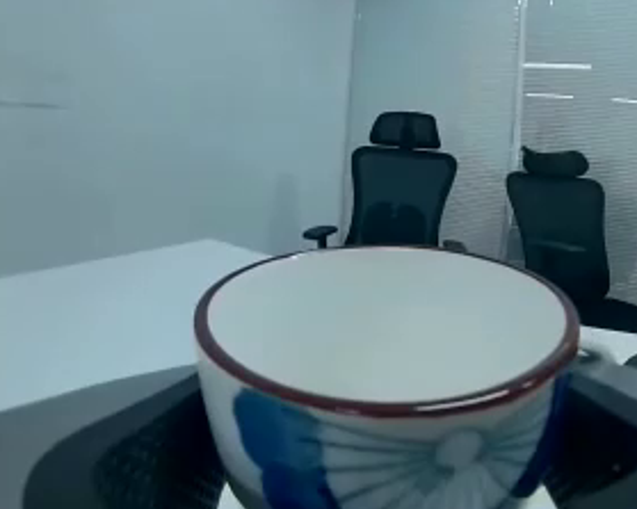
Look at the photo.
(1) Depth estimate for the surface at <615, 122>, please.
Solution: 1.331 meters
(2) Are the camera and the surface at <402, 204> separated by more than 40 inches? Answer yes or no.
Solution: yes
